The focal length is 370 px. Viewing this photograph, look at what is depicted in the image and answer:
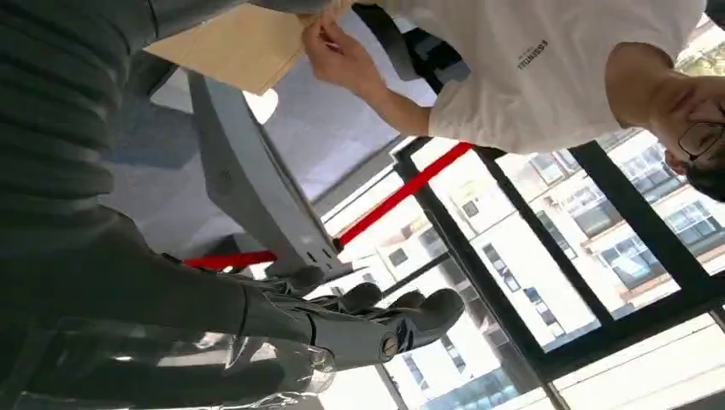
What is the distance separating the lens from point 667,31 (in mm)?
728

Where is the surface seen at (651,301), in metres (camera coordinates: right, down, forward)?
(2.251, 0.728, 2.854)

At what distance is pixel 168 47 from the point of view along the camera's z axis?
478 mm

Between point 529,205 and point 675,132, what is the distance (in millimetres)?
2655

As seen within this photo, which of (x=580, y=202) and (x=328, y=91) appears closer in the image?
(x=328, y=91)

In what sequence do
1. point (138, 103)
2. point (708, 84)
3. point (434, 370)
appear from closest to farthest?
point (708, 84)
point (138, 103)
point (434, 370)

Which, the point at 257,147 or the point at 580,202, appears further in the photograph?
the point at 580,202

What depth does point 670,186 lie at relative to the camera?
2.867 metres

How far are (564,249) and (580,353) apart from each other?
85.7 cm

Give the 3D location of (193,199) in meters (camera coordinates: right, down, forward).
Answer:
(-1.088, -0.055, 2.364)

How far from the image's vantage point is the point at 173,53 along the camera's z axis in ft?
1.610

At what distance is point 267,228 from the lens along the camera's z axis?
1269mm

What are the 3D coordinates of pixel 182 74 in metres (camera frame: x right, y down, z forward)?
(-0.705, -0.520, 1.431)

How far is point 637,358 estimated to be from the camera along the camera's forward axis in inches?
121.75

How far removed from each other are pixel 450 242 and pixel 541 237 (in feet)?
2.536

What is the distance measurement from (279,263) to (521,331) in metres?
2.696

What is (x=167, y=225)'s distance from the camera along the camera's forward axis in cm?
245.6

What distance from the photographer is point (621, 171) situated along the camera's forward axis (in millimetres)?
2890

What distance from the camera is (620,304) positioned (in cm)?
293.5

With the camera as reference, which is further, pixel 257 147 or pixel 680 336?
pixel 680 336

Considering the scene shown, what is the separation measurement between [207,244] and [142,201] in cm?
112.4

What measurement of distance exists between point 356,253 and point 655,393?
113.45 inches

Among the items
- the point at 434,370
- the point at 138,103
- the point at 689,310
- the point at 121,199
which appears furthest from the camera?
the point at 434,370
